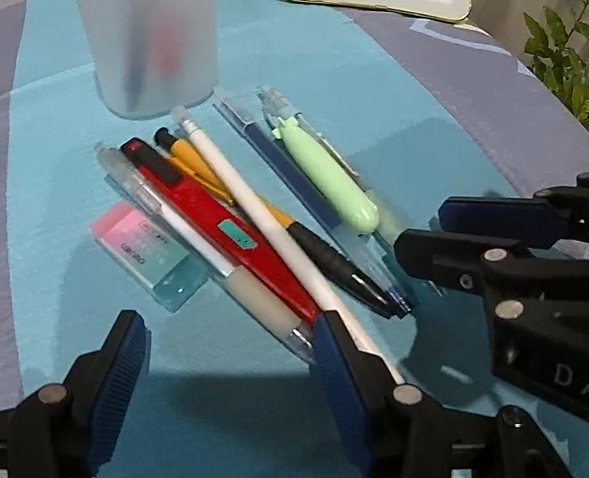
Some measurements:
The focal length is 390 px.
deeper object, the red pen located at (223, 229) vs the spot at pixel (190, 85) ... spot at pixel (190, 85)
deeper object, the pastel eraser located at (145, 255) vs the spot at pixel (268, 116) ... spot at pixel (268, 116)
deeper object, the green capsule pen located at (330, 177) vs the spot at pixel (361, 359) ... green capsule pen located at (330, 177)
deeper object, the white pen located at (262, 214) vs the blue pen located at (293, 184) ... blue pen
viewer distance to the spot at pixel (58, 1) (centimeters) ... 26
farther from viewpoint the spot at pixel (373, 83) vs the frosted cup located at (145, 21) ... spot at pixel (373, 83)
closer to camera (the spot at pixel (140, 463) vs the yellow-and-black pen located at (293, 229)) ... spot at pixel (140, 463)
